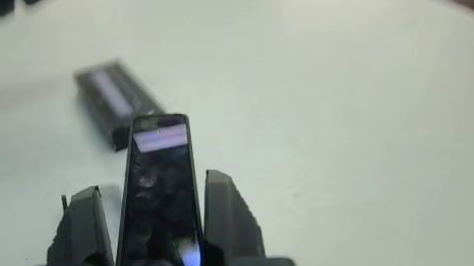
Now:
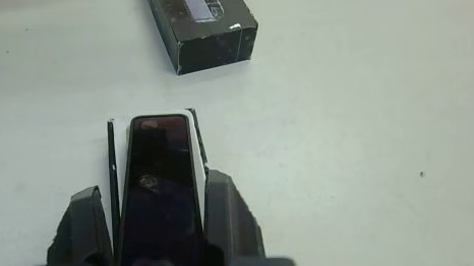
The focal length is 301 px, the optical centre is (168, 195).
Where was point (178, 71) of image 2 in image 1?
[115, 149]
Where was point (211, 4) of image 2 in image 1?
[130, 101]
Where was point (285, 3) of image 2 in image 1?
[187, 93]
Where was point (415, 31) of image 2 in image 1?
[281, 98]
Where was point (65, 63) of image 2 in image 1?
[22, 157]
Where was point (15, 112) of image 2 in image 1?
out of view
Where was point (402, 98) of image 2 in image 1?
[278, 145]
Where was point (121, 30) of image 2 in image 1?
[65, 127]
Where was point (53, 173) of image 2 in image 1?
[19, 243]
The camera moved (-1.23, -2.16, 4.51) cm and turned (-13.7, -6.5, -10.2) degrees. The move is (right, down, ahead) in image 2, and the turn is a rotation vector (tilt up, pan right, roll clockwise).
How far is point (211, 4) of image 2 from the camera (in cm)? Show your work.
In image 1: (130, 101)
Lens distortion: small
With the camera's turn undone = (130, 101) rotated by (13.7, 6.5, 10.2) degrees = (188, 12)
Disparity in x = 188 − 211 = -23 px
Pixels from centre = 188 − 168 = 20 px
Depth = (focal length × move right − pixels from centre × move ahead) / disparity = (301 × (-1.23) − 20 × 4.51) / (-23) = (-370.23 − 90.2) / (-23) = -460.43 / (-23) = 20.0 cm
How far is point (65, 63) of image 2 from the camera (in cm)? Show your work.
In image 1: (22, 157)
Lens distortion: small
With the camera's turn undone = (22, 157) rotated by (13.7, 6.5, 10.2) degrees = (69, 60)
Disparity in x = 69 − 65 = 4 px, too small to triangulate
Depth by eye ≈ 21.4 cm
